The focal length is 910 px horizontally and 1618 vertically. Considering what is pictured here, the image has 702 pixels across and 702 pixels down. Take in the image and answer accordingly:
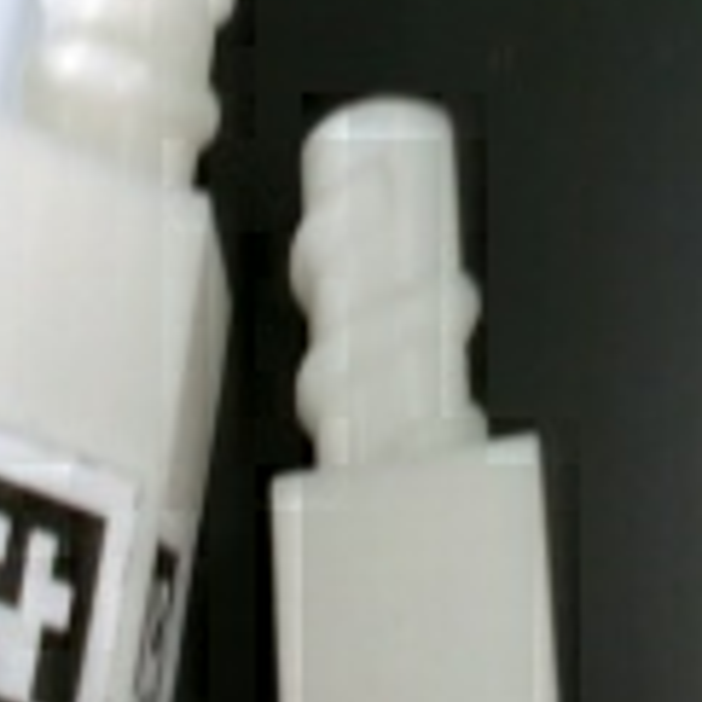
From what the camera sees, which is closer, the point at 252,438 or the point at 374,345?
the point at 374,345

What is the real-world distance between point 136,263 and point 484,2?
0.213 feet

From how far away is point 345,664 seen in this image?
0.322 ft

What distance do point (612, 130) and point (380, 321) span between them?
0.175 feet

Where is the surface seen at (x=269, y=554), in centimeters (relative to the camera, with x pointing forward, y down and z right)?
(13.1, 1.6, -1.1)

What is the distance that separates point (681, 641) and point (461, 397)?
0.047 meters

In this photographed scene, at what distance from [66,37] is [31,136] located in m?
0.012

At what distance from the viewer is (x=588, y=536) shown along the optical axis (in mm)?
133

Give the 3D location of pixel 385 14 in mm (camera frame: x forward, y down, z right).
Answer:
(142, -29, 5)

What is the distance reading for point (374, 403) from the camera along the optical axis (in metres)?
0.106

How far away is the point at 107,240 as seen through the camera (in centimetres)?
10.4

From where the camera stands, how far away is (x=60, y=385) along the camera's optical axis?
0.101 m

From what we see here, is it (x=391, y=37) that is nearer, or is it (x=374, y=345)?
(x=374, y=345)

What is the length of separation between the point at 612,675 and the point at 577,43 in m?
0.055

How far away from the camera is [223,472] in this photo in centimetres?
13.2

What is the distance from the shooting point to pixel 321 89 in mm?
140

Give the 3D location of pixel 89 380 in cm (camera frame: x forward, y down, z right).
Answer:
(10.1, 0.2, -2.8)

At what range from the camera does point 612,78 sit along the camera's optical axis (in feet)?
0.468

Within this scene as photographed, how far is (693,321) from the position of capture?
13.8cm

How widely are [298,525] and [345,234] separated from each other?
2.2 centimetres
